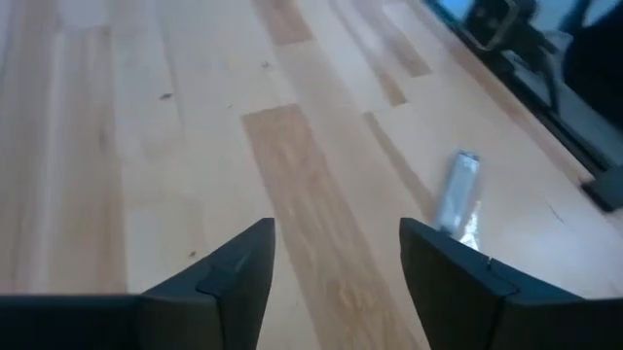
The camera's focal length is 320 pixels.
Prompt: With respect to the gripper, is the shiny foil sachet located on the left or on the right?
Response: right

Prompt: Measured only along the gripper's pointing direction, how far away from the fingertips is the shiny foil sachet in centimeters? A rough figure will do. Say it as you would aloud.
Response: ten centimetres

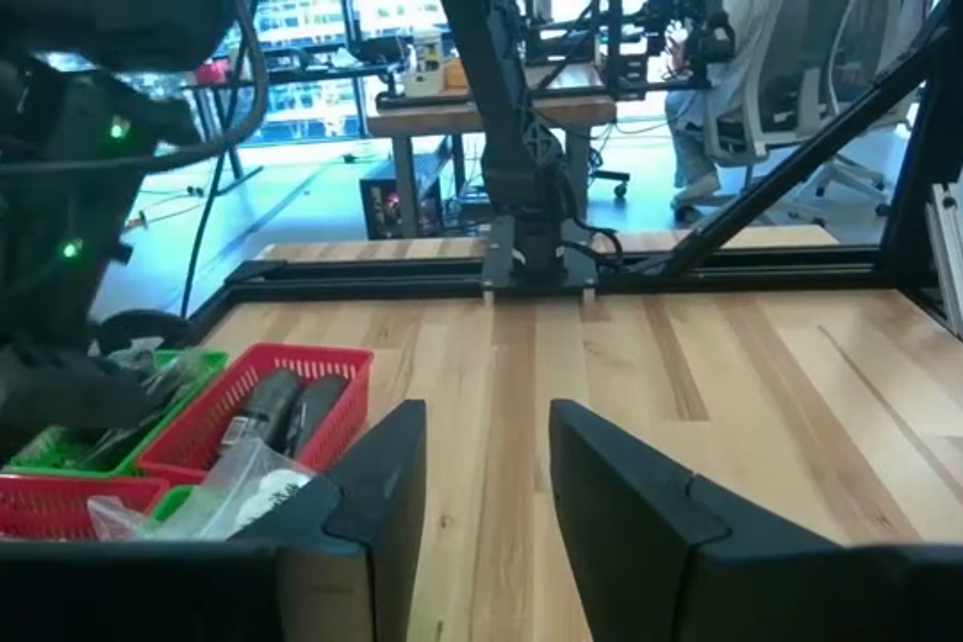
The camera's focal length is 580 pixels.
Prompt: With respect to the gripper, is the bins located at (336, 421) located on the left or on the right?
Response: left

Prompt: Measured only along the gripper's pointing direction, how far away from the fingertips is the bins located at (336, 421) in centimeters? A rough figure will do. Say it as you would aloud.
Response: twenty-six centimetres

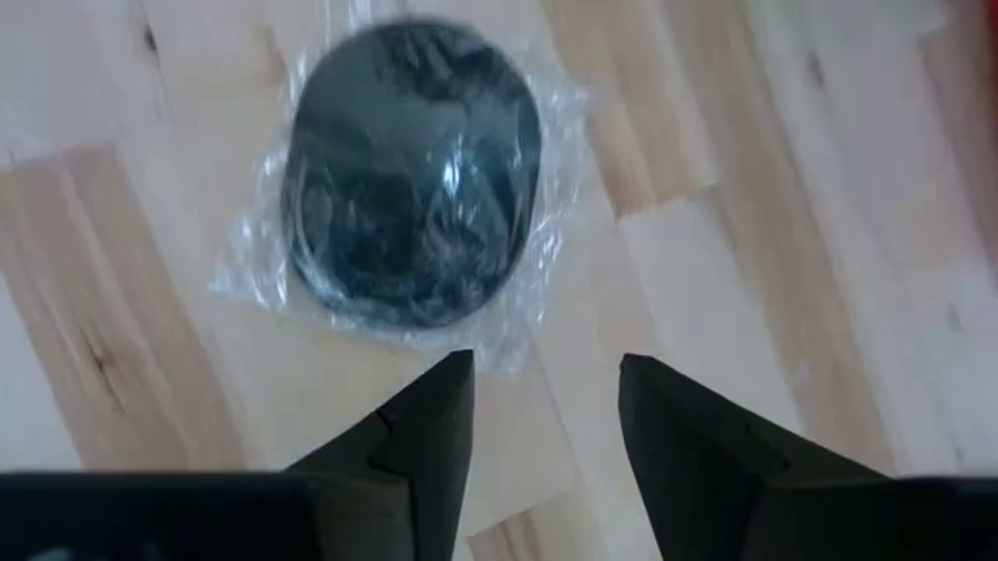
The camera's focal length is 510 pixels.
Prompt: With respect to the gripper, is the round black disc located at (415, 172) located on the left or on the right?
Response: left

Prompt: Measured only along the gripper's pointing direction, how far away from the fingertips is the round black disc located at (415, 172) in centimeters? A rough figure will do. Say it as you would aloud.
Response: six centimetres

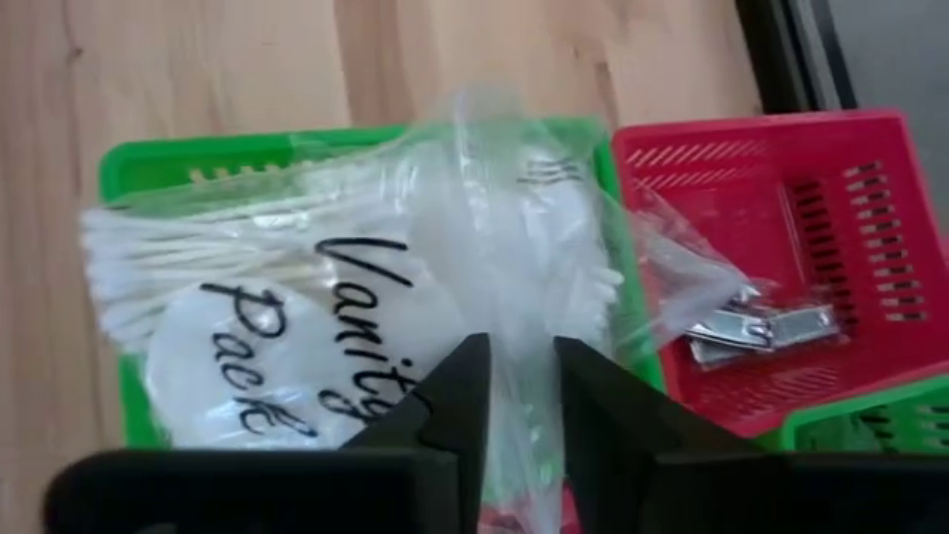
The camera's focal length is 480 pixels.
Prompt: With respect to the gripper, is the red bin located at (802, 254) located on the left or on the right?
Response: right

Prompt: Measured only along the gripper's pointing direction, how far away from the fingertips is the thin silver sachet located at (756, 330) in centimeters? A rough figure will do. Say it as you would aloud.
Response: ten centimetres

